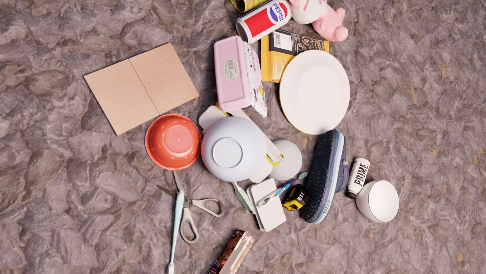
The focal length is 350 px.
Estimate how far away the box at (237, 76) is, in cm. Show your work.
Endpoints: (236, 35), (243, 108)
Physical span ≈ 17.7 cm
Span in the image = √((243 - 236)² + (108 - 35)²) = 73 px
Distance from the camera = focal length · physical span / span in the image = 350 · 17.7 / 73 = 84.9 cm
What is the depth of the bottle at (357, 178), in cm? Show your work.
Endpoints: (363, 158), (351, 198)
Physical span ≈ 11.7 cm
Span in the image = √((363 - 351)² + (198 - 158)²) = 42 px
Distance from the camera = focal length · physical span / span in the image = 350 · 11.7 / 42 = 97.5 cm
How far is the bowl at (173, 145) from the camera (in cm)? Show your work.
Endpoints: (144, 141), (201, 141)
Physical span ≈ 12.6 cm
Span in the image = 201 - 144 = 57 px
Distance from the camera = focal length · physical span / span in the image = 350 · 12.6 / 57 = 77.4 cm
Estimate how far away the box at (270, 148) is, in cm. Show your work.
Endpoints: (209, 106), (271, 173)
Physical span ≈ 21.6 cm
Span in the image = √((271 - 209)² + (173 - 106)²) = 91 px
Distance from the camera = focal length · physical span / span in the image = 350 · 21.6 / 91 = 83.1 cm
